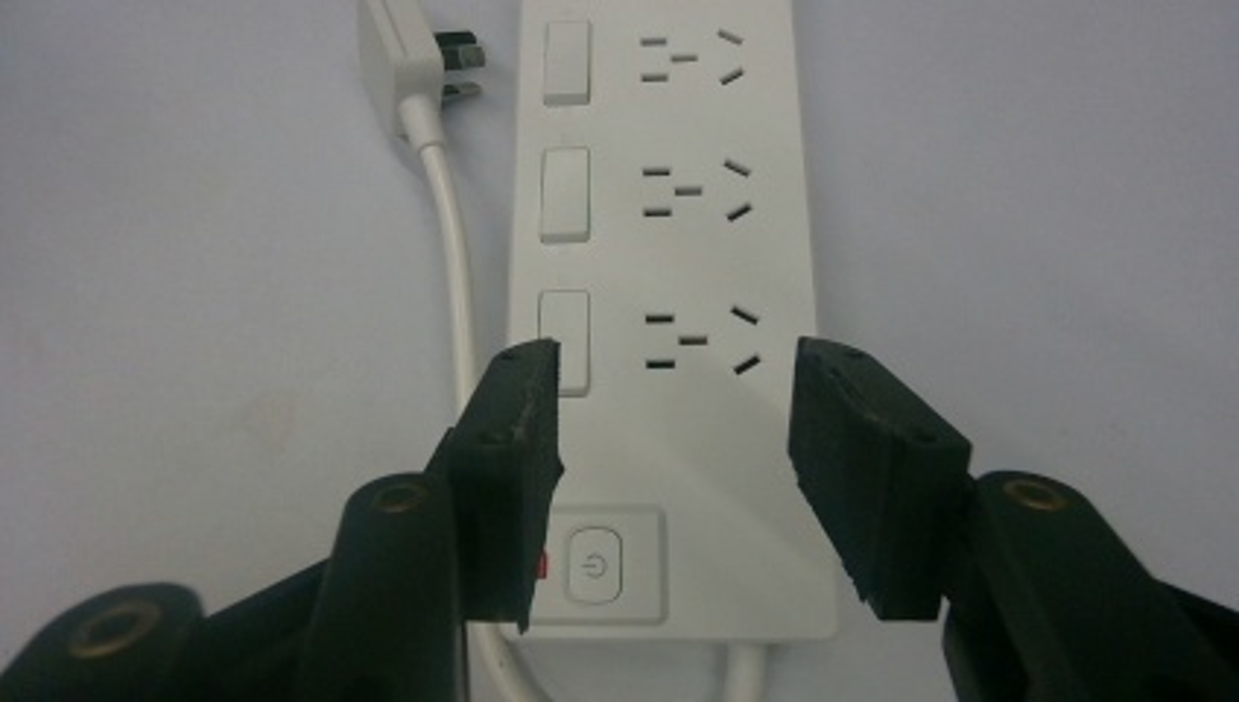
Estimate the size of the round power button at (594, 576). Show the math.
True size ≈ 1.8 cm
Opposite edges: (594, 527), (594, 604)
Size in pixels = 604 - 527 = 77 px
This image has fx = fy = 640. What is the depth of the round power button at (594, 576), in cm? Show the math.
Distance from the camera = focal length · true size / size in pixels = 640 · 1.8 / 77 = 15.0 cm
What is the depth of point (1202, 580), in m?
0.175
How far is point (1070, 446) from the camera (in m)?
0.185
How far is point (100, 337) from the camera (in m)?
0.213
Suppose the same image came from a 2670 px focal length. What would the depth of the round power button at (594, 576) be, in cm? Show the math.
Distance from the camera = focal length · true size / size in pixels = 2670 · 1.8 / 77 = 62.4 cm
